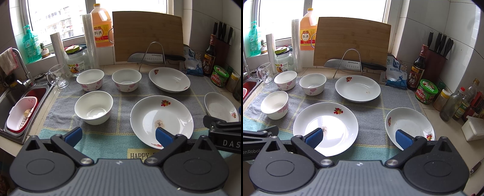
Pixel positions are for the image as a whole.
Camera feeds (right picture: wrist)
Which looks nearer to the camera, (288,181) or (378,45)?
(288,181)

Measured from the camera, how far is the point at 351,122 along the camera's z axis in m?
0.318

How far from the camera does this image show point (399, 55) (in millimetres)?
570

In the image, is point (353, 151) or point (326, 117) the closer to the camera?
point (353, 151)

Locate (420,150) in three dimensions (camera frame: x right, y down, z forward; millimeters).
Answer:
(44, 40, 71)

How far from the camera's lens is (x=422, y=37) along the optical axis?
48.7cm

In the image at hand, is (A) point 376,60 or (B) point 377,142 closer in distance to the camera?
(B) point 377,142

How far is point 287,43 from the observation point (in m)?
0.576

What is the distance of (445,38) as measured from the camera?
41.4cm

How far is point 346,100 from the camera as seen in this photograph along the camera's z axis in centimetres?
41.9

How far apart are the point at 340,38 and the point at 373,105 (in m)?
0.342

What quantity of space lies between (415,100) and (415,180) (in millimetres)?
511

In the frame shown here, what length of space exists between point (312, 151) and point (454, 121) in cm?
62.5

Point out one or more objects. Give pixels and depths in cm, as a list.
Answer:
- large white plate [325,127]: 30.7 cm

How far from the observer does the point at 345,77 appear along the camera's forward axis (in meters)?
0.493

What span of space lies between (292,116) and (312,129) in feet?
0.321

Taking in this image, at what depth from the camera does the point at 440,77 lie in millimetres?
519

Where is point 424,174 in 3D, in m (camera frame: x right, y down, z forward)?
(0.031, 0.037, 0.040)
